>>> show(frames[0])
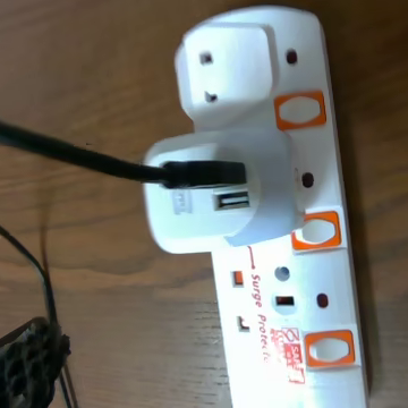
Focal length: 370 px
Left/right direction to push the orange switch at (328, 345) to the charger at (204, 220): left.
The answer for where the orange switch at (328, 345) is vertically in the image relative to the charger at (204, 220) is down.
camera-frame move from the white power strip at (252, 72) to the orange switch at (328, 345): 3.4 centimeters right, 12.1 centimeters down and 0.1 centimeters forward
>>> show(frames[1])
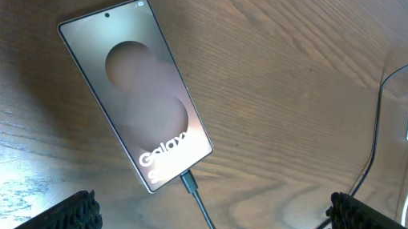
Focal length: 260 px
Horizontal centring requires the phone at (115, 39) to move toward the right.
